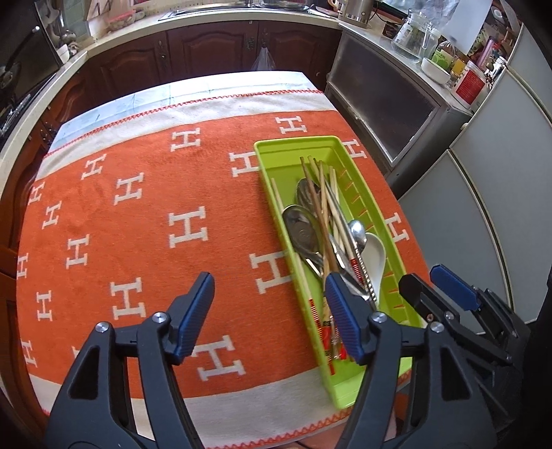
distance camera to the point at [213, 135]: 0.306 meters
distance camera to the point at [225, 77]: 0.406 meters
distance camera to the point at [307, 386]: 0.168 meters
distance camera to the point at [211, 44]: 0.623 meters
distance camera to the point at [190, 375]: 0.161 meters
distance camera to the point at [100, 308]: 0.173 meters
